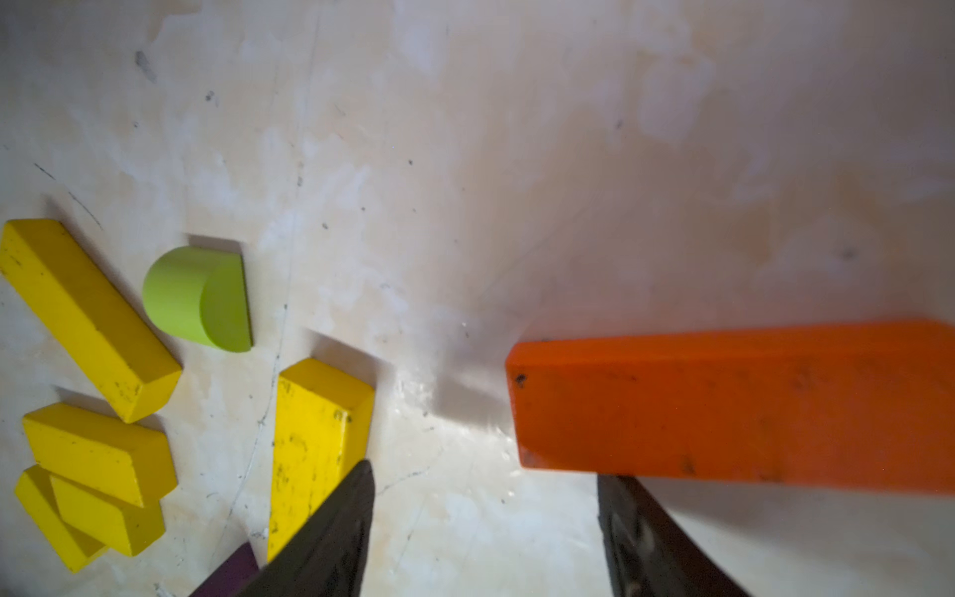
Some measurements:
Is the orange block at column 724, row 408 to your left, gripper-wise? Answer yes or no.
no
